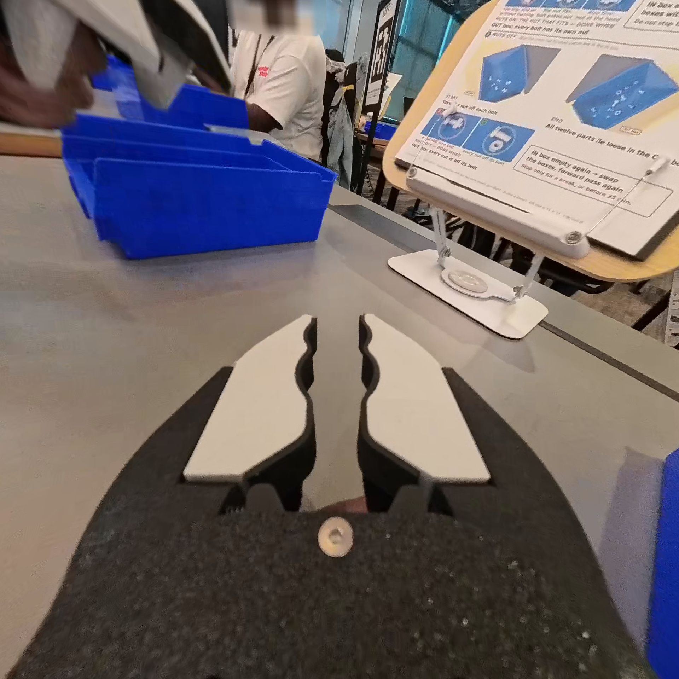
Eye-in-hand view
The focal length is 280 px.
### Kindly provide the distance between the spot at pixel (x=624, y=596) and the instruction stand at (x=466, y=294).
About 33.7 cm

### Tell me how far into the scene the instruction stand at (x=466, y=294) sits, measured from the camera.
About 42.2 cm

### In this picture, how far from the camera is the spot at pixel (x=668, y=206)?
About 24.1 cm

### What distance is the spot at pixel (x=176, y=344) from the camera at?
About 24.0 cm

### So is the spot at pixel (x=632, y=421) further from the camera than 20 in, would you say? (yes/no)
No

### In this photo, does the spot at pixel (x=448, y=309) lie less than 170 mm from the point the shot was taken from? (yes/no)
No

